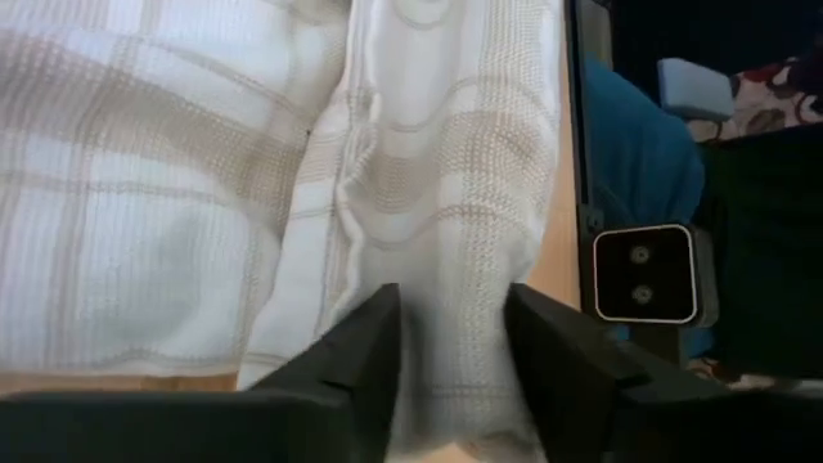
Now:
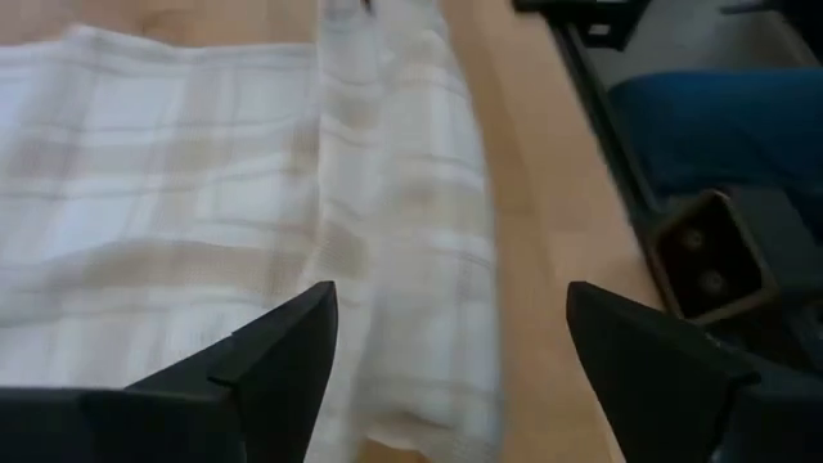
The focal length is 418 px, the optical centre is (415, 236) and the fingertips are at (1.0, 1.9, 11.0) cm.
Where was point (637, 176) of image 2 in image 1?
[587, 172]
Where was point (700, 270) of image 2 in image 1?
[636, 284]
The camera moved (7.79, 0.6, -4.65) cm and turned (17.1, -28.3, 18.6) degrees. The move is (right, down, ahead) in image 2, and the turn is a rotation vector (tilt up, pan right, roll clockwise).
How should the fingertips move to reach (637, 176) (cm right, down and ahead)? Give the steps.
In image 1: (587, 172)
Lens distortion: small
With the camera's turn undone = (587, 172) rotated by (-17.1, 28.3, -18.6) degrees = (884, 183)
Parallax in x = 884 - 637 = 247 px
Pixels from centre = 884 - 415 = 469 px
Depth = (focal length × move right - pixels from centre × move ahead) / parallax = (418 × 7.79 - 469 × (-4.65)) / 247 = (3256.22 - (-2180.85)) / 247 = 5437.07 / 247 = 22.0 cm
Right of the camera = (x - centre x) × depth / focal length = (637 - 415) × 22.0 / 418 = 11.7 cm
Down from the camera = (y - centre y) × depth / focal length = (176 - 236) × 22.0 / 418 = -3.2 cm
Offset = (right, down, depth) - fingertips = (11.7, -3.2, 22.0) - (1.0, 1.9, 11.0) = (10.7, -5.1, 11.0) cm
Would the fingertips close on that exact spot? no
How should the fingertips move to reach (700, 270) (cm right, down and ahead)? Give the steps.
In image 1: (636, 284)
Lens distortion: small
With the camera's turn undone = (636, 284) rotated by (-17.1, 28.3, -18.6) degrees = (1114, 313)
Parallax in x = 1114 - 700 = 414 px
Pixels from centre = 1114 - 415 = 699 px
Depth = (focal length × move right - pixels from centre × move ahead) / parallax = (418 × 7.79 - 699 × (-4.65)) / 414 = (3256.22 - (-3250.35)) / 414 = 6506.57 / 414 = 15.7 cm
Right of the camera = (x - centre x) × depth / focal length = (700 - 415) × 15.7 / 418 = 10.7 cm
Down from the camera = (y - centre y) × depth / focal length = (270 - 236) × 15.7 / 418 = 1.3 cm
Offset = (right, down, depth) - fingertips = (10.7, 1.3, 15.7) - (1.0, 1.9, 11.0) = (9.7, -0.6, 4.7) cm
Would the fingertips close on that exact spot? no
